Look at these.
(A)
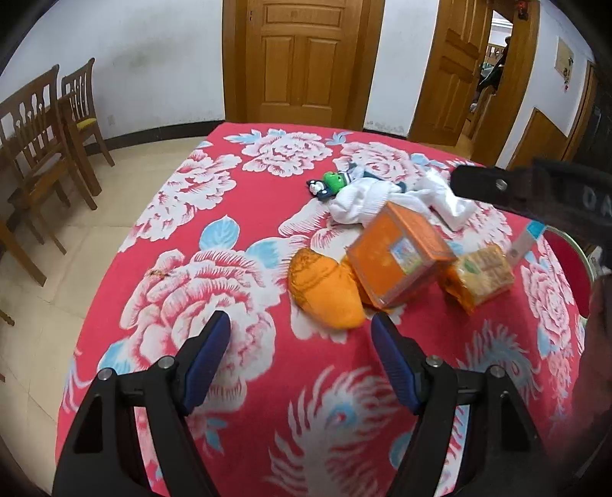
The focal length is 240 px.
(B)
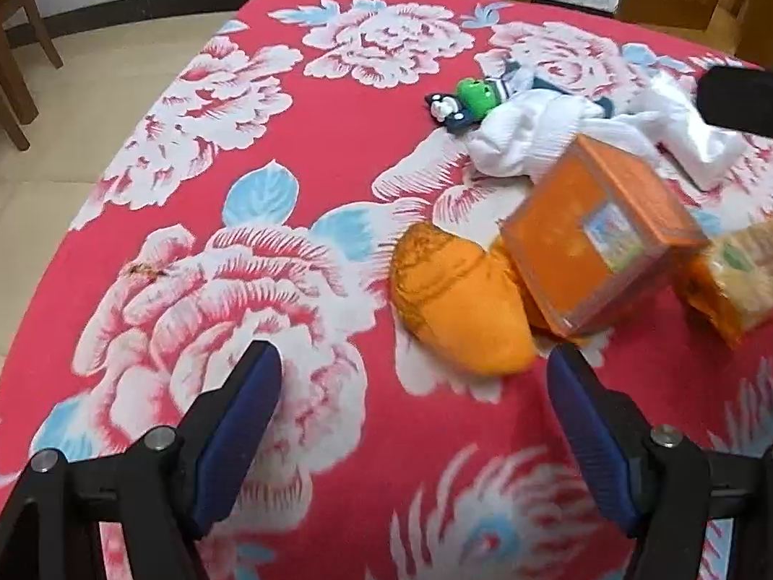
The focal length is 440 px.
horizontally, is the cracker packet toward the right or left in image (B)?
right
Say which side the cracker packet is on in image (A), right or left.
right
